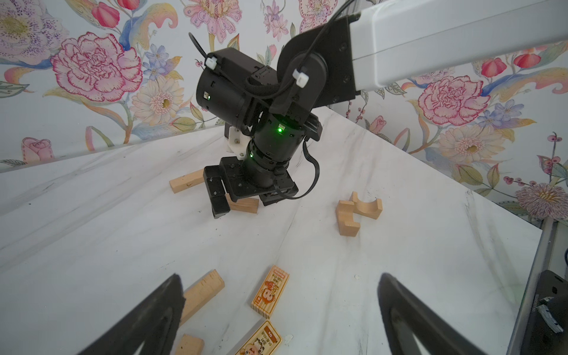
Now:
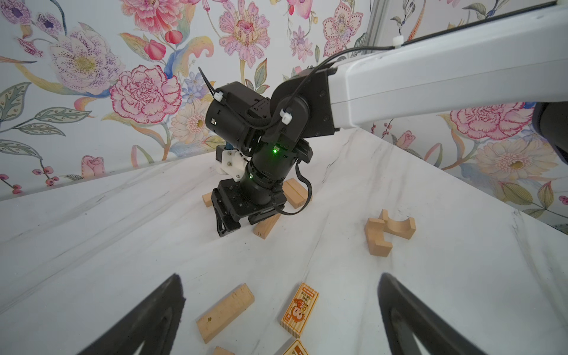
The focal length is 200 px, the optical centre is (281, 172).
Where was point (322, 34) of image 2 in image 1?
[298, 11]
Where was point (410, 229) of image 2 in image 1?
[377, 210]
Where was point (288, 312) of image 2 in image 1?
[258, 295]
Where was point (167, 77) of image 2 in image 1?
[123, 49]
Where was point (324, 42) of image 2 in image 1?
[300, 20]
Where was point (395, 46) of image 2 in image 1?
moved
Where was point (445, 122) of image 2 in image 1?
[413, 108]
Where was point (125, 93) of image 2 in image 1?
[72, 65]
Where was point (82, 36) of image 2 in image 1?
out of view
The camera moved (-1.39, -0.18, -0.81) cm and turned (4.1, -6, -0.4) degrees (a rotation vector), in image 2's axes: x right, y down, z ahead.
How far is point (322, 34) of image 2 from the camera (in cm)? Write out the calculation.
Match in image 1: (298, 11)
Lens distortion: small, but non-square pixels can throw off triangulation
Estimated depth ≈ 68.0 cm
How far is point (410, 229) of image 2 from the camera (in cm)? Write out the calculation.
Match in image 1: (377, 210)
Lens distortion: small
Without the rotation = (377, 210) rotated by (-4.1, 6, 0.4) degrees = (406, 229)
Parallax in x = 406 - 410 = -4 px, too small to triangulate
Estimated depth ≈ 38.1 cm
